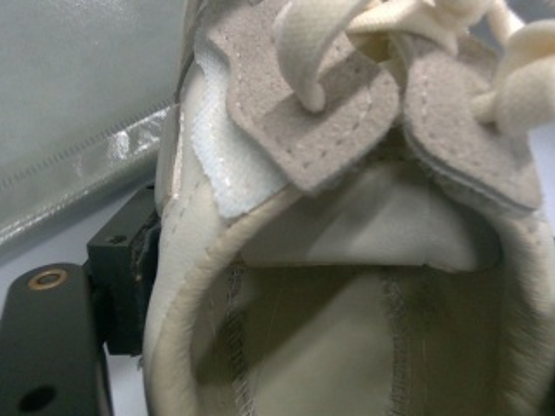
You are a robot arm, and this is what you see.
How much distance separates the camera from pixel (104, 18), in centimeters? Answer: ~18.2 centimeters
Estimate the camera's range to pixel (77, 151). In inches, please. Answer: ~6.2 inches
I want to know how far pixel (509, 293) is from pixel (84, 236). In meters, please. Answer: ~0.142 meters
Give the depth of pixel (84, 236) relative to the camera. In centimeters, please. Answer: ~14.7 centimeters
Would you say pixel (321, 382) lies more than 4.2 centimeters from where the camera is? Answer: Yes
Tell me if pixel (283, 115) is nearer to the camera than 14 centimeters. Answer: Yes
